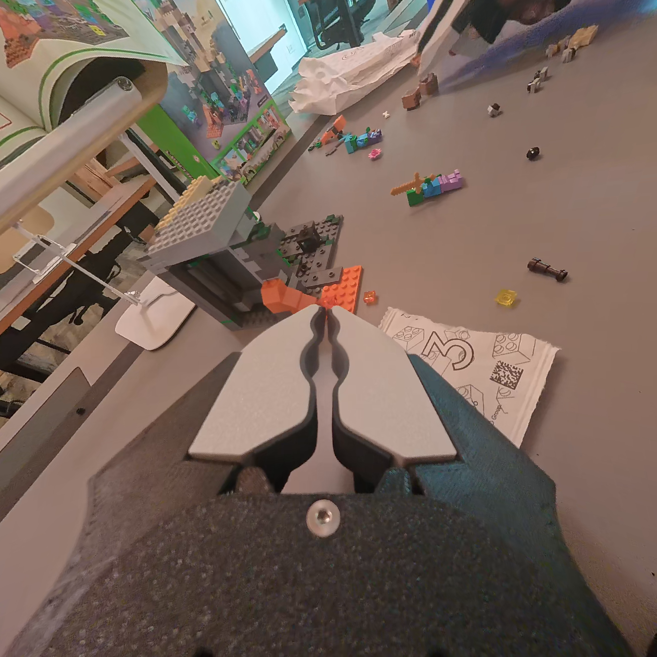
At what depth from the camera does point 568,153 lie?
19.3cm

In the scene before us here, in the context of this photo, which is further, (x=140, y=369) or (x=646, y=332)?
(x=140, y=369)

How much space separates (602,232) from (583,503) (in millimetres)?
141

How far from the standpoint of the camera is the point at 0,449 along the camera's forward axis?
0.351 metres

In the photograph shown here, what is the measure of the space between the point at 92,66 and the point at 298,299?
315mm

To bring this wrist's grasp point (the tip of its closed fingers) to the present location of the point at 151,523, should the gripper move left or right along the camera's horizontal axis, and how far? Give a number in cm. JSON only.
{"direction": "left", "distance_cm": 3.1}

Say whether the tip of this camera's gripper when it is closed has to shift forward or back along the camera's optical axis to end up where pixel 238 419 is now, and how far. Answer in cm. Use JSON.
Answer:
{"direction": "back", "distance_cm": 7.3}

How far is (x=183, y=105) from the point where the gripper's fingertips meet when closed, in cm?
44.8

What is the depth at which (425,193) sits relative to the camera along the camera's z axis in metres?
0.229

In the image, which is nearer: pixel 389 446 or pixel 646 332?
pixel 389 446

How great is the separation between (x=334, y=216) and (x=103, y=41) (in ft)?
0.806

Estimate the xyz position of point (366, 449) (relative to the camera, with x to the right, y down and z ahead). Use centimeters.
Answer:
(0.9, 2.9, 6.6)

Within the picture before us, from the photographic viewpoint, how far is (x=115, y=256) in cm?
140.9

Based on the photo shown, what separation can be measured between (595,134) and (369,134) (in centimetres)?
22.8

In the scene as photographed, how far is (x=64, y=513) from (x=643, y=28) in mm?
626

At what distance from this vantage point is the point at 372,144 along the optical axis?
0.343 metres

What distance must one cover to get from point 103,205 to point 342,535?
82.22 inches

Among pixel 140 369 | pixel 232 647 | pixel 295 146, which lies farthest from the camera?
pixel 295 146

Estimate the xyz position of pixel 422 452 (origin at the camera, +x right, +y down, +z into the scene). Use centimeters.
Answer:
(2.2, 2.9, 6.4)

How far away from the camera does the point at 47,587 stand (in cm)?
19.5

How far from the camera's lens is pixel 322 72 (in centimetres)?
46.7

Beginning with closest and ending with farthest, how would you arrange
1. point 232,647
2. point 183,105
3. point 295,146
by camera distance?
point 232,647, point 183,105, point 295,146

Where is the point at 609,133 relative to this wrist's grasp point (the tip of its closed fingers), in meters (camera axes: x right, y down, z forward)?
(0.191, -0.122, 0.043)

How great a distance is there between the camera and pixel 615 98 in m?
0.200

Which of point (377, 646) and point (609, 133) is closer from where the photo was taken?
point (377, 646)

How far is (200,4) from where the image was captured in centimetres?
39.4

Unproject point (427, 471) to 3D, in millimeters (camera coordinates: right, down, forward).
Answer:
(22, 31, 61)
